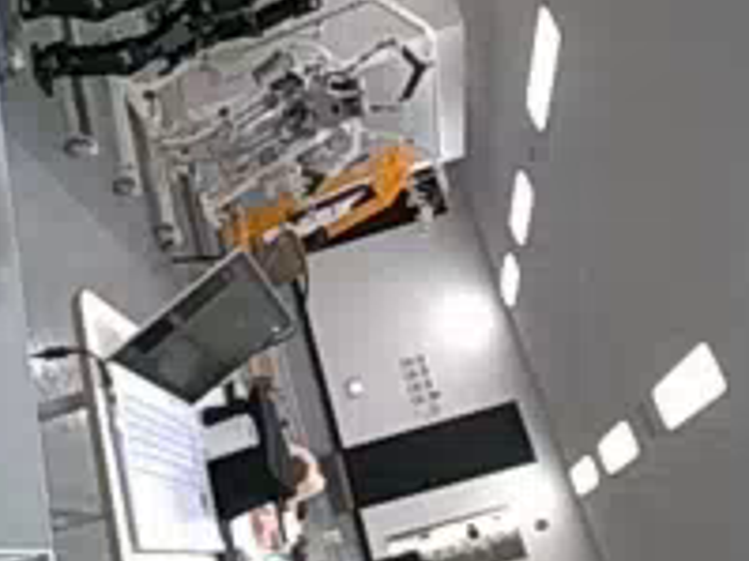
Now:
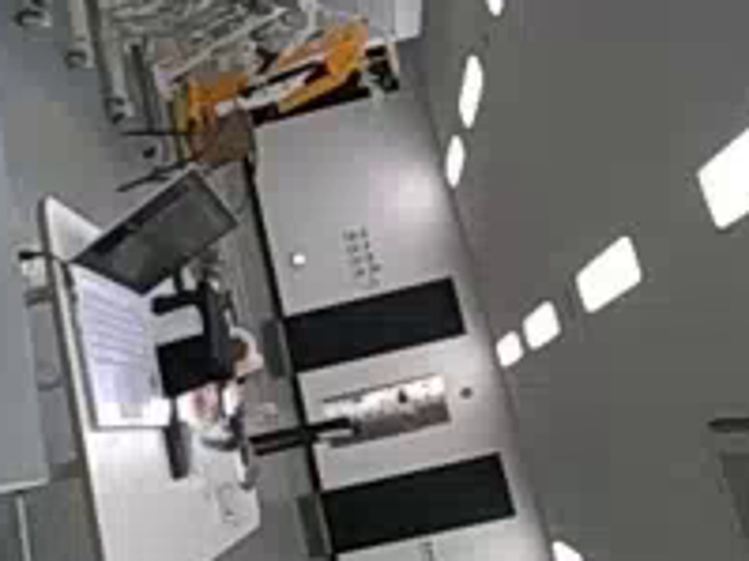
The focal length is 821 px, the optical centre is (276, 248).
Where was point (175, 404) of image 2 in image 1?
[229, 528]
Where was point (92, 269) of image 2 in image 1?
[133, 370]
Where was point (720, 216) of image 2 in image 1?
out of view
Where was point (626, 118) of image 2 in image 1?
[690, 220]
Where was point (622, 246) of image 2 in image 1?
[700, 354]
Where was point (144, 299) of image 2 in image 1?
[192, 409]
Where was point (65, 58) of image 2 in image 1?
[113, 185]
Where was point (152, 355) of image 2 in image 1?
[202, 471]
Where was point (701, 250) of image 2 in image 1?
out of view
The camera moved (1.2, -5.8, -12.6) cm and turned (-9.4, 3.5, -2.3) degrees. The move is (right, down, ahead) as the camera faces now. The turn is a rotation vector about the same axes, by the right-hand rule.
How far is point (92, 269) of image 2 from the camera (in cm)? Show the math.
In image 1: (133, 370)
Lens distortion: small
With the camera's turn undone = (133, 370) rotated by (9.4, -3.5, 2.3) degrees = (80, 228)
Disparity in y = 228 − 269 = -41 px
Pixels from centre = 228 − 248 = -20 px
Depth = (focal length × move down − pixels from centre × move ahead) / disparity = (821 × (-5.8) − (-20) × (-12.6)) / (-41) = (-4761.8 − 252) / (-41) = -5013.8 / (-41) = 122.3 cm
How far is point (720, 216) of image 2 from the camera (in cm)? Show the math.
In image 1: out of view, so can't triangulate
Depth by eye ≈ 343.0 cm
